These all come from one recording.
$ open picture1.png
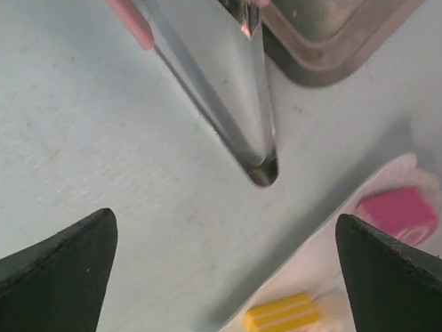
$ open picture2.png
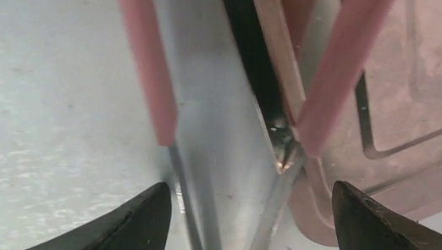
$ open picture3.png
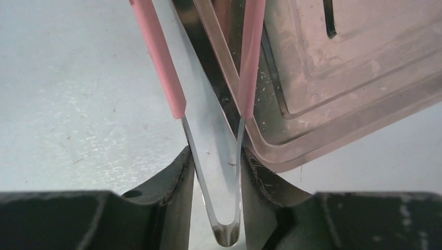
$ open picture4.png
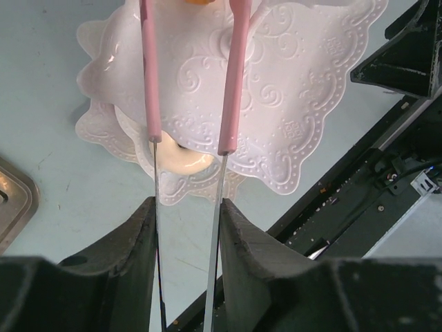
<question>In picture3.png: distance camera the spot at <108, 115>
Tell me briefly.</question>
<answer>Roughly 14.6 cm from the viewpoint.</answer>
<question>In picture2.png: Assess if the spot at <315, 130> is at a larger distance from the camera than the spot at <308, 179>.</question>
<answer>No</answer>
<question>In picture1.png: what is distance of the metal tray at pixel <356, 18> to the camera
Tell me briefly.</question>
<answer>20.8 cm or so.</answer>
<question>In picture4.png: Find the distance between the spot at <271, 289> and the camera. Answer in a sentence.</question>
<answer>That's 5.3 cm.</answer>
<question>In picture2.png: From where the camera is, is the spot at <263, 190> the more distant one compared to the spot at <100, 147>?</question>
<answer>Yes</answer>
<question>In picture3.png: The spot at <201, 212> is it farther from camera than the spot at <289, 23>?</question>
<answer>Yes</answer>
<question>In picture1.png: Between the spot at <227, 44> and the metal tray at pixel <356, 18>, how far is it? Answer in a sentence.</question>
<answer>That's roughly 7.5 cm.</answer>
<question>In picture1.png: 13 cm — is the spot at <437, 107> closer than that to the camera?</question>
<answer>No</answer>
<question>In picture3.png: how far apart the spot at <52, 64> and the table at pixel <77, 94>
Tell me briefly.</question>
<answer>Roughly 2.0 cm.</answer>
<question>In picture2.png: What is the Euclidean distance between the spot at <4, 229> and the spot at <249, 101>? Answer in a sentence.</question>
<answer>I get 11.1 cm.</answer>
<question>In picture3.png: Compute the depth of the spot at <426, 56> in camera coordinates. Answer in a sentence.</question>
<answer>It's 17.6 cm away.</answer>
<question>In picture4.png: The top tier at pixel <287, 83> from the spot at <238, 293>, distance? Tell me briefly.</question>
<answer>Looks like 14.9 cm.</answer>
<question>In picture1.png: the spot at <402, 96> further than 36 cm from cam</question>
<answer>No</answer>
